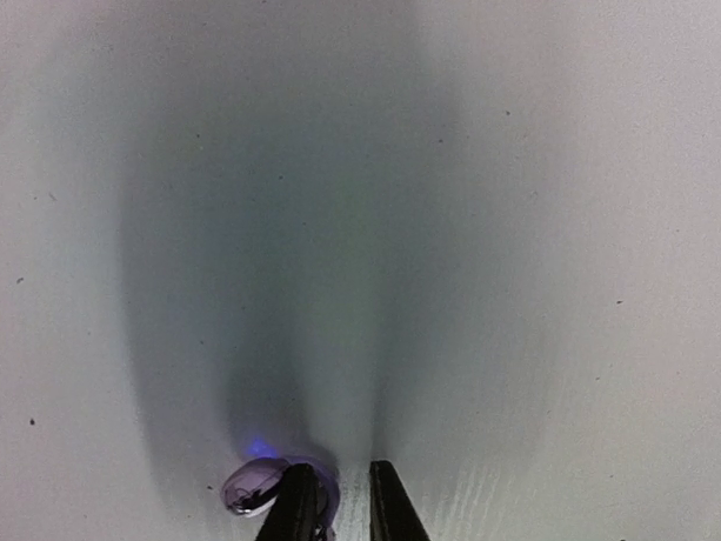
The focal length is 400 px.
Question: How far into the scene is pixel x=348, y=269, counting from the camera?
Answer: 3.3 in

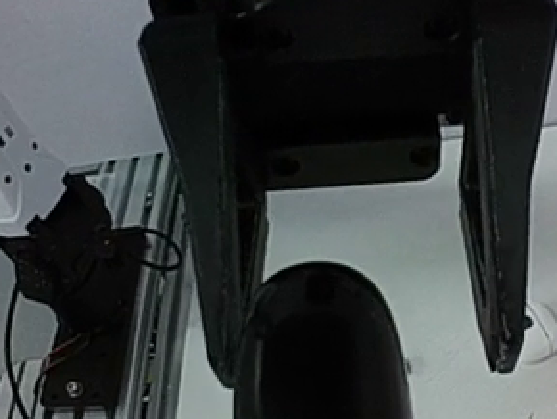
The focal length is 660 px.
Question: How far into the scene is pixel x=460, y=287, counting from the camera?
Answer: 21.3 in

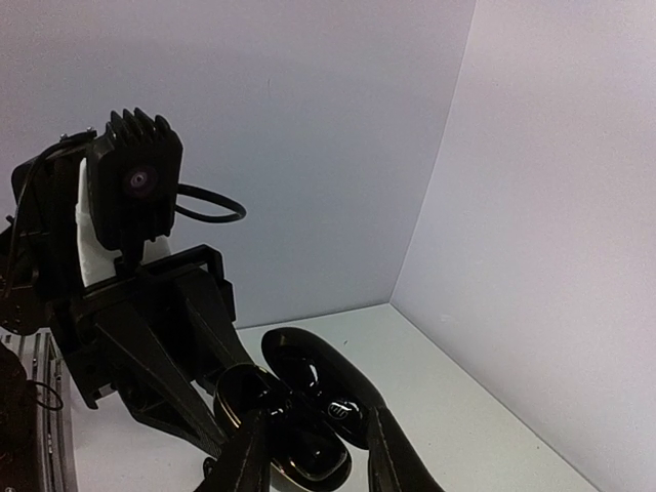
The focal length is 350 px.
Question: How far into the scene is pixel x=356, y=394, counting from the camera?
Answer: 4.1 in

